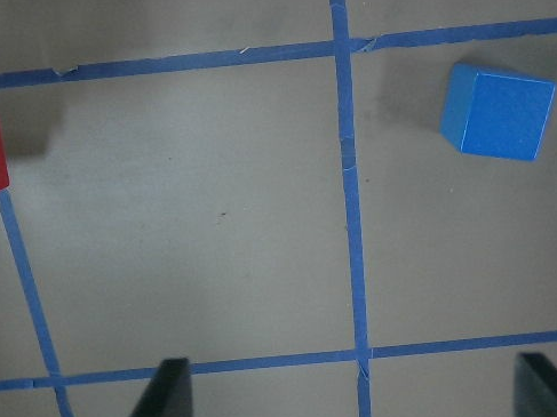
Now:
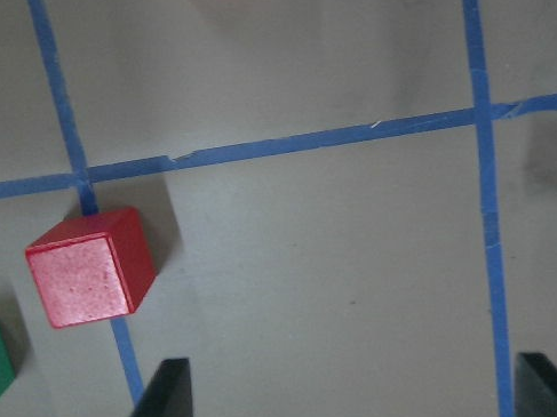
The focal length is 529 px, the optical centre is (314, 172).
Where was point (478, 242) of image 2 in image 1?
[337, 165]
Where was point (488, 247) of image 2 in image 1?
[346, 170]
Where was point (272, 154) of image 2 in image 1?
[149, 73]
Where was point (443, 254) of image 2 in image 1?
[305, 174]
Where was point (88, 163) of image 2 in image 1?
out of view
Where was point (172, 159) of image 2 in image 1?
[57, 72]
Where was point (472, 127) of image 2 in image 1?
[332, 58]
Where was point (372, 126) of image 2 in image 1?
[240, 51]
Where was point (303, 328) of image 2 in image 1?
[180, 235]
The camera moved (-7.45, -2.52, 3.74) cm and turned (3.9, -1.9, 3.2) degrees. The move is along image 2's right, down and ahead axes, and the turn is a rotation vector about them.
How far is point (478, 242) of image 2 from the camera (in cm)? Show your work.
Same point in image 1: (337, 165)
Lens distortion: small
With the camera's turn undone = (337, 165) rotated by (-3.9, 1.9, -3.2) degrees = (355, 199)
Disparity in x = 355 - 478 = -123 px
Pixels from centre = 355 - 314 = 41 px
Depth = (focal length × move right - pixels from centre × move ahead) / disparity = (529 × (-7.45) - 41 × 3.74) / (-123) = (-3941.05 - 153.34) / (-123) = -4094.39 / (-123) = 33.3 cm
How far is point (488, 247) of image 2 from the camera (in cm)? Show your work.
Same point in image 1: (346, 170)
Lens distortion: small
With the camera's turn undone = (346, 170) rotated by (-3.9, 1.9, -3.2) degrees = (365, 204)
Disparity in x = 365 - 488 = -123 px
Pixels from centre = 365 - 314 = 51 px
Depth = (focal length × move right - pixels from centre × move ahead) / disparity = (529 × (-7.45) - 51 × 3.74) / (-123) = (-3941.05 - 190.74) / (-123) = -4131.79 / (-123) = 33.6 cm
